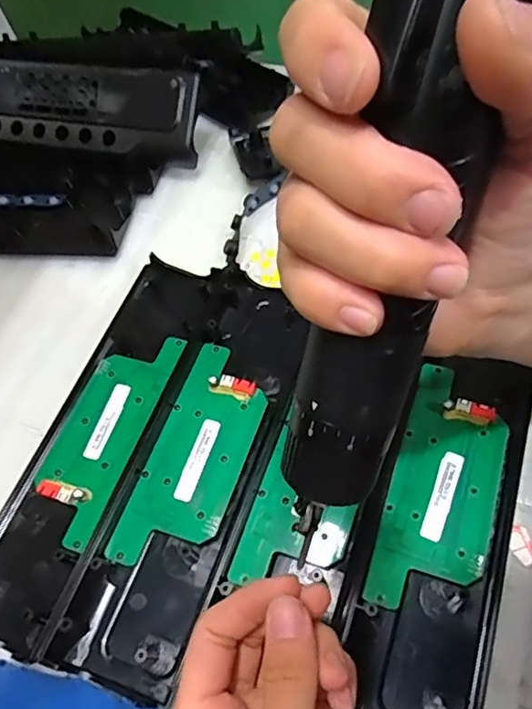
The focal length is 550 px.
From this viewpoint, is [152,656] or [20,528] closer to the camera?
[152,656]

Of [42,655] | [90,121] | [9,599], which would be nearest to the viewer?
[42,655]

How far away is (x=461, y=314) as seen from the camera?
17.1cm

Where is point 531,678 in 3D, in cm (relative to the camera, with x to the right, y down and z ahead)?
(12.6, 15.4, 25.3)

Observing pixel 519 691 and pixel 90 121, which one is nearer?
pixel 519 691

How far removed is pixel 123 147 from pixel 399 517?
34.5cm

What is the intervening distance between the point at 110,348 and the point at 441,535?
23.5 cm

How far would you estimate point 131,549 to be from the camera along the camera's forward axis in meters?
0.301

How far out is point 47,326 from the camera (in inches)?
15.96

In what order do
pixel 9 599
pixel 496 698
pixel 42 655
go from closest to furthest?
pixel 496 698, pixel 42 655, pixel 9 599

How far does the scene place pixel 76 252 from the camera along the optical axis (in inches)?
16.95

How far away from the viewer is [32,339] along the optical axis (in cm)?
40.3

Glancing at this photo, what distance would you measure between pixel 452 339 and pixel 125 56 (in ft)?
1.363

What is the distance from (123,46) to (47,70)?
0.063m

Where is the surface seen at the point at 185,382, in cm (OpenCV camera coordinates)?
(-4.9, 1.8, 34.7)

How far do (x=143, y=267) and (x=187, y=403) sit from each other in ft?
0.394

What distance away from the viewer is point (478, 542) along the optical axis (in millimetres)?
276

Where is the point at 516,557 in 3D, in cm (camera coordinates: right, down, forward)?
(13.0, 10.6, 27.8)

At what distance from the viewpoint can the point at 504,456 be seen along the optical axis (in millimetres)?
298

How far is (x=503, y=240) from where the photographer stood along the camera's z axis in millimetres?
151

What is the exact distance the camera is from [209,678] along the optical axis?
0.687 ft

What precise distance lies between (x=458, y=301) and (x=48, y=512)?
0.854ft

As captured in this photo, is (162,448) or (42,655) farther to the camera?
(162,448)
